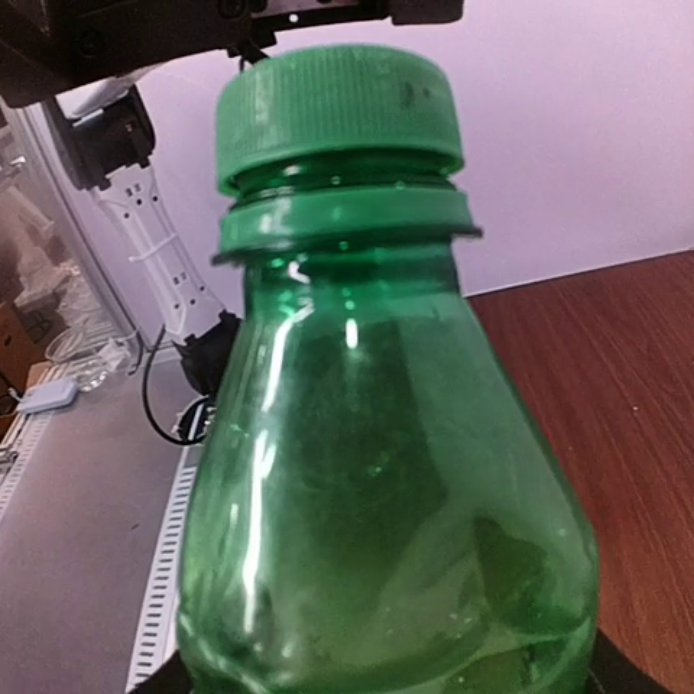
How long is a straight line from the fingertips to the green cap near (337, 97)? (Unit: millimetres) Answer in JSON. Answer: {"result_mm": 92}
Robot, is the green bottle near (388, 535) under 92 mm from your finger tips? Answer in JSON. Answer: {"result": true}
